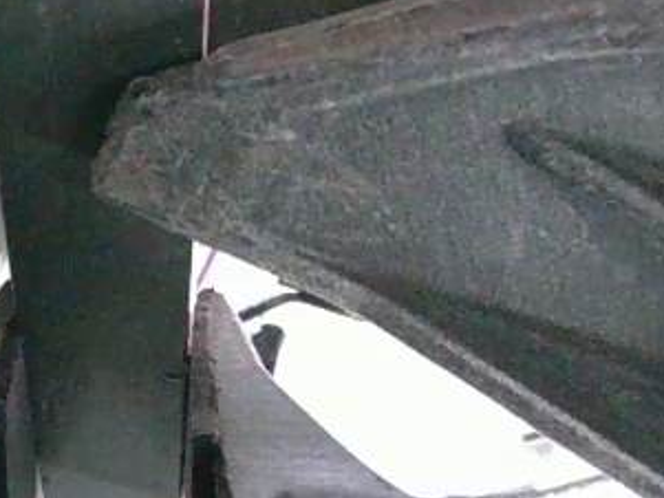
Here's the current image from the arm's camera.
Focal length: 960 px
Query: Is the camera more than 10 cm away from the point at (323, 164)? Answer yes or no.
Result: no
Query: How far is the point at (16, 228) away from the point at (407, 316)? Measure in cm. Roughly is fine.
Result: 4 cm
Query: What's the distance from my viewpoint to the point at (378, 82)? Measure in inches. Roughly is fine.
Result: 3 in
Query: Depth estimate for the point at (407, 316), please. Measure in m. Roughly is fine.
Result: 0.09 m
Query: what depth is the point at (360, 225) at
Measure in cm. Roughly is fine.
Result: 9 cm
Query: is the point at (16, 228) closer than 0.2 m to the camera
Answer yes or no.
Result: yes
